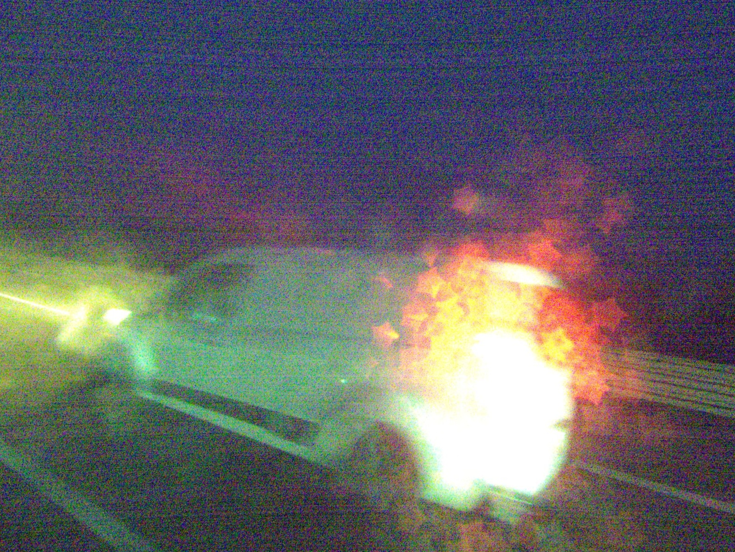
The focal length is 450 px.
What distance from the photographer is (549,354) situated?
241 cm

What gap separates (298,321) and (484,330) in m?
1.34

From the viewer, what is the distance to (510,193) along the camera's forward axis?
263 cm

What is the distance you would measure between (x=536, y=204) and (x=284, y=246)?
1.87 metres

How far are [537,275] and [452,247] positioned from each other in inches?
22.1

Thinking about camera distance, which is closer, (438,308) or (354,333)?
(438,308)

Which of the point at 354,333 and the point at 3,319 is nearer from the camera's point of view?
the point at 354,333

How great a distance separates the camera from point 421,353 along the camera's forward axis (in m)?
2.78

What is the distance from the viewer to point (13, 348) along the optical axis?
6.63 meters

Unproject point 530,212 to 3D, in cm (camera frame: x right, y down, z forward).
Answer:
(95, -35, 264)

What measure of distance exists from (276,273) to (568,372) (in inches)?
88.6

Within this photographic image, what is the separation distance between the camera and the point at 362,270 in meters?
3.19

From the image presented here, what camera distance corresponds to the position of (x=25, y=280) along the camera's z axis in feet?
62.5

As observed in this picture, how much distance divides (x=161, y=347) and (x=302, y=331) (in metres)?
1.70

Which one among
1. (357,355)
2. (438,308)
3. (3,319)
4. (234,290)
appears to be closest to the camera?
(438,308)

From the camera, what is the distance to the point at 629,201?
2274 millimetres

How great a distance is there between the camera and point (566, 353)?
237 centimetres

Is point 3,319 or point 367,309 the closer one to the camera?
point 367,309

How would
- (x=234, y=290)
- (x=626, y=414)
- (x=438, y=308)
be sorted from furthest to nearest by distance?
(x=626, y=414)
(x=234, y=290)
(x=438, y=308)

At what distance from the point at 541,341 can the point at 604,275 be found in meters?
0.48

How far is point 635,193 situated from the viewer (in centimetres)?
229

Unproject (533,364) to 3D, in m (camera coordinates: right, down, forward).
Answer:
(0.90, 0.46, 2.44)

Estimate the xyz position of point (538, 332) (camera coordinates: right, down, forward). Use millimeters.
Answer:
(935, 300, 2475)
